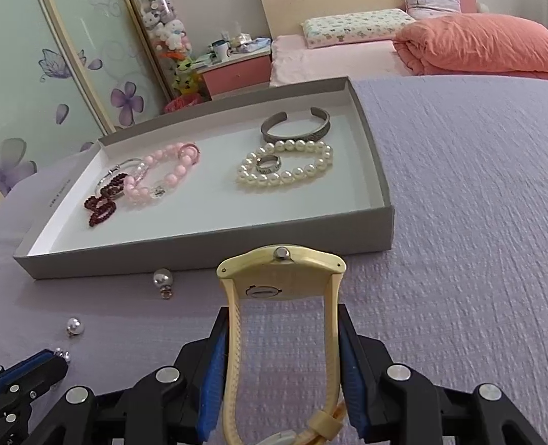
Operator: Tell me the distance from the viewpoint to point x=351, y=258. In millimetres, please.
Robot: About 178 millimetres from the camera.
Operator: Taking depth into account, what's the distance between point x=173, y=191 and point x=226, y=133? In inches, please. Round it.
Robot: That's roughly 4 inches.
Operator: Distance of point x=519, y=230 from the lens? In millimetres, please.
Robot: Its depth is about 156 millimetres.
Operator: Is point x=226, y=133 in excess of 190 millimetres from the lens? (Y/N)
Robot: Y.
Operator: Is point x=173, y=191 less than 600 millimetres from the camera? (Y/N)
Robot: Y.
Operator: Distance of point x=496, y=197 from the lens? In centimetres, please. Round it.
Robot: That's 18 centimetres.
